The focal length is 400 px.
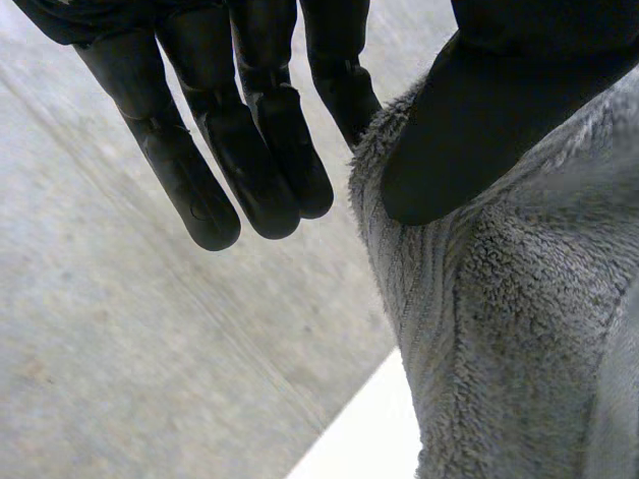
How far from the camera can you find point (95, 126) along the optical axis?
0.69m

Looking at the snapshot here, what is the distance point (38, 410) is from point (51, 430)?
1.40 inches

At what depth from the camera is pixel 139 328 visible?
2.122 feet

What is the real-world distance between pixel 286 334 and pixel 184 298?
190mm

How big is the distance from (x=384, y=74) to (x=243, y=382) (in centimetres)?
74.0

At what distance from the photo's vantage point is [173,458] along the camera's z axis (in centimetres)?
62.0

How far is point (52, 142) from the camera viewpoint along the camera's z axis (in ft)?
2.18

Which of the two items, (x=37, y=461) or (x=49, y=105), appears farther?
(x=49, y=105)

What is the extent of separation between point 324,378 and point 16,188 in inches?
23.76

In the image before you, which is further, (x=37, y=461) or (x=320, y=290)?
(x=320, y=290)

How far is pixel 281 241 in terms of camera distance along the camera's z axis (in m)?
0.76

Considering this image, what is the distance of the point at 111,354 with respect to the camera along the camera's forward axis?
625 mm

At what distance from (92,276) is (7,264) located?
0.12 metres

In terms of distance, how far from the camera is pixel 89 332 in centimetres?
62.2

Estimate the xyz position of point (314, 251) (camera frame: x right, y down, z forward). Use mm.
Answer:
(-9, 24, 780)

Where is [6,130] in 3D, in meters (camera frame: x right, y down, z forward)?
(-0.509, -0.177, 0.647)

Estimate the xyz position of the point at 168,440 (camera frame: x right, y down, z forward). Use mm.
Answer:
(-239, 318, 624)

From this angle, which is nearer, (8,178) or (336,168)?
(8,178)

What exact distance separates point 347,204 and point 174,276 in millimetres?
363

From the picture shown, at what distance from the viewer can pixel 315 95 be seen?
86.1 centimetres

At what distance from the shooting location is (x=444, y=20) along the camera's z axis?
40.99 inches

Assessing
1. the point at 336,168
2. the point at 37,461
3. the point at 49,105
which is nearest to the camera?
the point at 37,461

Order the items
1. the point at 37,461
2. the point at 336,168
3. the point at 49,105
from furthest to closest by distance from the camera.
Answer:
1. the point at 336,168
2. the point at 49,105
3. the point at 37,461
